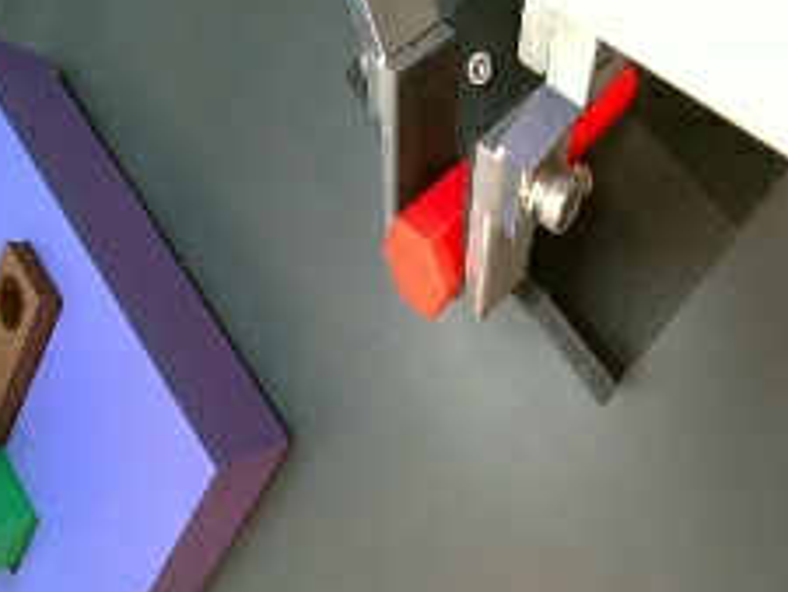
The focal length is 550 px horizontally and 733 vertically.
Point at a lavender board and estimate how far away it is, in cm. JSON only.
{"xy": [141, 443], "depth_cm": 23.3}
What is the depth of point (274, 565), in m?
0.276
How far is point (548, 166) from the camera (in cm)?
11.5
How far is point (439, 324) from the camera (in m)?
0.235
